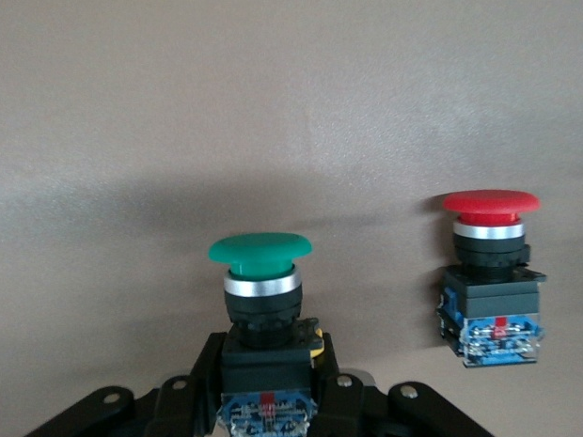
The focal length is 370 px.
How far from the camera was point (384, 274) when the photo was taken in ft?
0.605

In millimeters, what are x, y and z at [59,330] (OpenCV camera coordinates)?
(-122, 59, 190)

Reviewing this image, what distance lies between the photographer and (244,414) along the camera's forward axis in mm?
130

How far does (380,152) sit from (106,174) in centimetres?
13.5

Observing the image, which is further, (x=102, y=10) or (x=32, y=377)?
(x=32, y=377)

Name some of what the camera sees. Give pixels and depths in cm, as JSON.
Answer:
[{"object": "button", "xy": [261, 260], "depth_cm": 12.8}]

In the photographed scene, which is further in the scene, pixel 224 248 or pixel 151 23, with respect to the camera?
pixel 151 23

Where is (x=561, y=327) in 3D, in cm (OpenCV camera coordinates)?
(14.1, 5.7, 18.7)

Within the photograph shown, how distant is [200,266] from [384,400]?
109mm

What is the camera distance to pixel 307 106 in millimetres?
175

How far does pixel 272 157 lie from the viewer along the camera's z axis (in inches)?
7.00

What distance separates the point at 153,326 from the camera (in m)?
0.189

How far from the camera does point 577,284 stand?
184mm

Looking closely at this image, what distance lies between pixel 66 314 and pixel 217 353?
102mm

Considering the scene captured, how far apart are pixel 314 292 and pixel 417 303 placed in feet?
0.175

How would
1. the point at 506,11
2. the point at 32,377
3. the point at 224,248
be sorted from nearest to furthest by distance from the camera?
the point at 224,248 → the point at 506,11 → the point at 32,377

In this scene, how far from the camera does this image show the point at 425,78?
17.2cm

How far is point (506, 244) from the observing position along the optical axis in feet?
0.504
